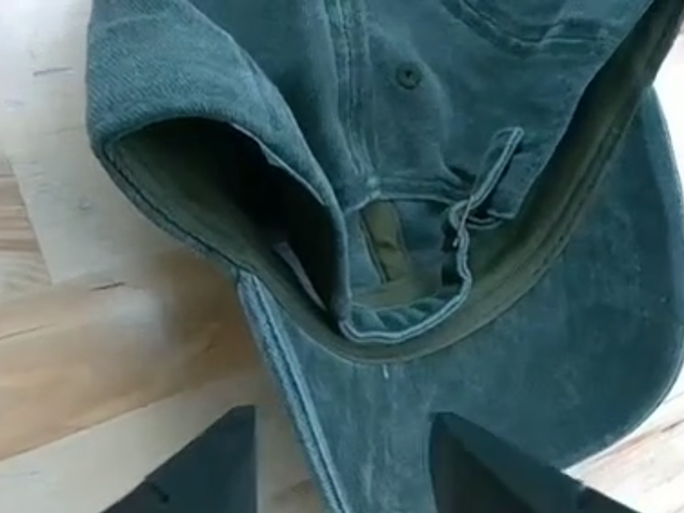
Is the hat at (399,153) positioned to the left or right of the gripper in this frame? right
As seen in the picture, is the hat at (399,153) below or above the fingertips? above
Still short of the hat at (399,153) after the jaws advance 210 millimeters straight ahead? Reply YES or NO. NO
